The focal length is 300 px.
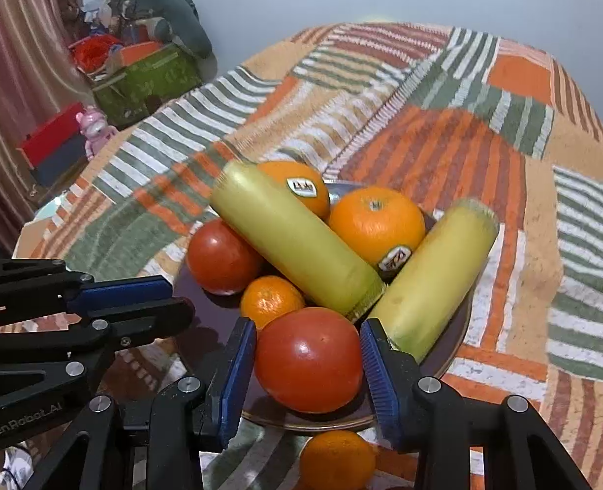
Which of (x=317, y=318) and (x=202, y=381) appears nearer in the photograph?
(x=202, y=381)

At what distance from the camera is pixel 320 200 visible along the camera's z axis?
7.81 inches

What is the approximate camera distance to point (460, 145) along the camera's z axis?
0.277m

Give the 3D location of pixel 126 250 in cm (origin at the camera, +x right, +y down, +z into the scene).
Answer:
(-15.6, 0.4, 24.0)

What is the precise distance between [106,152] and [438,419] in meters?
0.447

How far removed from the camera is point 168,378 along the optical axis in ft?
0.537

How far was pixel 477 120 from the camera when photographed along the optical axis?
0.969 ft

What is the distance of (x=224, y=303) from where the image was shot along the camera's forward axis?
19.4cm

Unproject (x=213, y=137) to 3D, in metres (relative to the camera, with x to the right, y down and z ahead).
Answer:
(-0.113, -0.138, 0.362)

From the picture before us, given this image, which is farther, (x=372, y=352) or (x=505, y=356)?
(x=505, y=356)

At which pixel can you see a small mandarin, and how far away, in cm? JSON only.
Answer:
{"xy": [271, 300], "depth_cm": 15.9}

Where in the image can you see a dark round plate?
(201, 306)

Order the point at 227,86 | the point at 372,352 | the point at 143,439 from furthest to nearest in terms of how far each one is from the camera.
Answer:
1. the point at 227,86
2. the point at 372,352
3. the point at 143,439

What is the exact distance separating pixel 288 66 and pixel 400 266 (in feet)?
1.343

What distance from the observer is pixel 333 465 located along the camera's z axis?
0.103 metres

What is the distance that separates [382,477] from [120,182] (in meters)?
0.392

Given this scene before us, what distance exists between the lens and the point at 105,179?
1.077 ft

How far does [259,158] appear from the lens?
0.323m

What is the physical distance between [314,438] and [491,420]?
8.3cm
